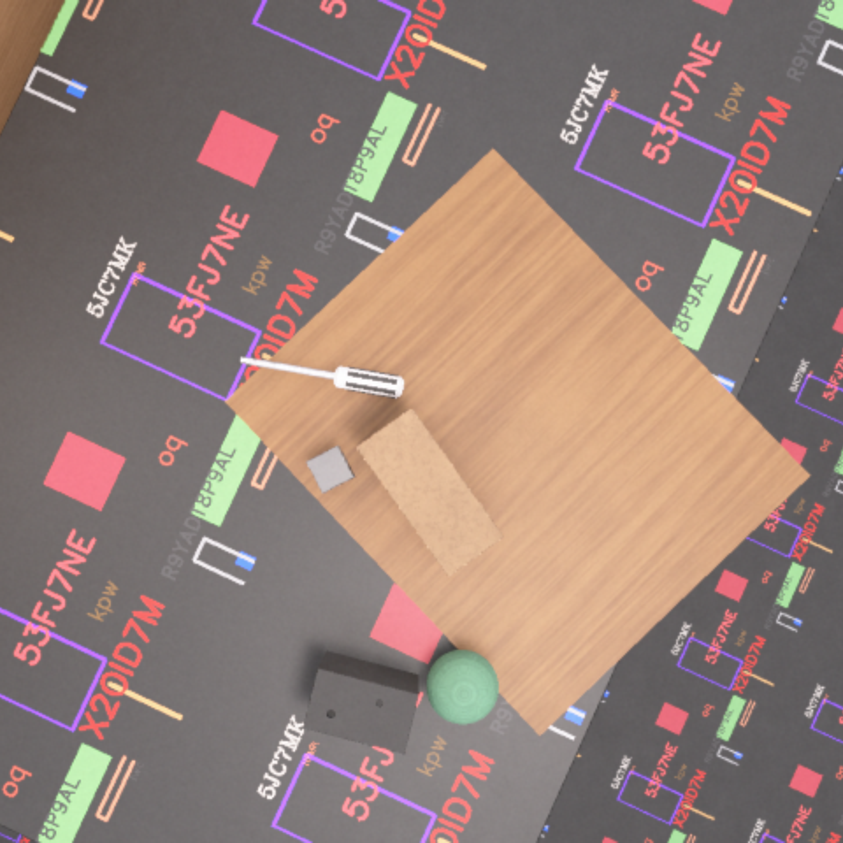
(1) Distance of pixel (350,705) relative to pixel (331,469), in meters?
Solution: 0.181 m
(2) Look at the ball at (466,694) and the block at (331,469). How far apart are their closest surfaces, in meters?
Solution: 0.157 m
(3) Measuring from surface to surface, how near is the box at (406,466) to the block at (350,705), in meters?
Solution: 0.091 m
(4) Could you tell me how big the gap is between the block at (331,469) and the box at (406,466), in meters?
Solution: 0.015 m
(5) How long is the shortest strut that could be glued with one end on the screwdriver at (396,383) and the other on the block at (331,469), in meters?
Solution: 0.046 m
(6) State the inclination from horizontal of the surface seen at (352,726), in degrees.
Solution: 0°
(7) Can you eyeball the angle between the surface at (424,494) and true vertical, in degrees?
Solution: 90°
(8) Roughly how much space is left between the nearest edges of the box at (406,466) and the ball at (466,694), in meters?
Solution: 0.065 m
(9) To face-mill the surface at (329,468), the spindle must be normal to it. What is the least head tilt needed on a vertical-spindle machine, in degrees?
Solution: 0°
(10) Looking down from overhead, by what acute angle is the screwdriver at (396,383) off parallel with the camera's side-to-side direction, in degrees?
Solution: 10°
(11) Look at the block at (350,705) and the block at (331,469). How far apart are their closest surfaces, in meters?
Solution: 0.128 m
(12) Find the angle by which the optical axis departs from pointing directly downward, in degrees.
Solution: 3°
